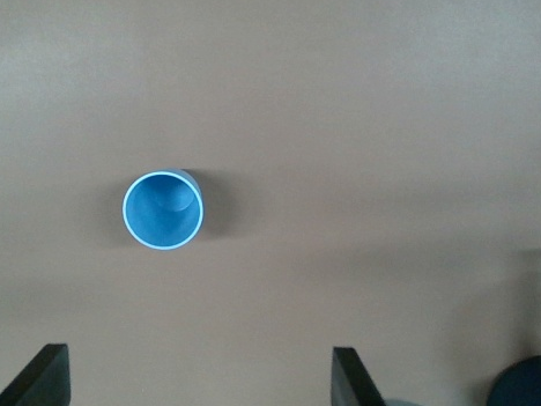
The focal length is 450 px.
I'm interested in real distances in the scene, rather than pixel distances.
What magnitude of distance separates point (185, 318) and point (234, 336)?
67mm

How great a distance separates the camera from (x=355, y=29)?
0.509 m

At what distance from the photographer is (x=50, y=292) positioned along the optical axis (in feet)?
1.794

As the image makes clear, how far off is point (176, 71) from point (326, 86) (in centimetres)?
17.3

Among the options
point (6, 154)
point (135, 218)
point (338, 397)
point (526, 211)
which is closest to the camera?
point (338, 397)

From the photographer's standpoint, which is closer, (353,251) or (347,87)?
(347,87)

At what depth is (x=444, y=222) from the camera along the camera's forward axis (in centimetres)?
56.7

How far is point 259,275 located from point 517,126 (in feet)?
1.165

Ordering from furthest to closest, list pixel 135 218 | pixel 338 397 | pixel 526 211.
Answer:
1. pixel 526 211
2. pixel 135 218
3. pixel 338 397

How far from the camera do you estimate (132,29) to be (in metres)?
0.489

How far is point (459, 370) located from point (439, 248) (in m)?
0.175

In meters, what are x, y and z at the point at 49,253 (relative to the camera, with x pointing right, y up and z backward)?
(-0.276, -0.064, -0.536)

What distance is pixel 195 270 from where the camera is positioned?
1.822 feet

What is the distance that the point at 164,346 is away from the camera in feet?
1.886

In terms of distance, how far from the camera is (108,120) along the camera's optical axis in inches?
19.99

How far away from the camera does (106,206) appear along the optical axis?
1.737ft

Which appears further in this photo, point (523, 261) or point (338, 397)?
point (523, 261)

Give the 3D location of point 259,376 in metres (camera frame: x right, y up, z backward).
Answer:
(-0.015, -0.229, -0.594)

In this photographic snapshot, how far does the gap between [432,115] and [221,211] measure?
0.274m

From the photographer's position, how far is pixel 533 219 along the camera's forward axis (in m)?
0.575

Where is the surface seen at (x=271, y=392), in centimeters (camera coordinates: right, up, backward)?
(0.0, -25.2, -60.0)

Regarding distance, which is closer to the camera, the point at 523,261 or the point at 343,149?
the point at 343,149

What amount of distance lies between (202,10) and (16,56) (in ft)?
0.719
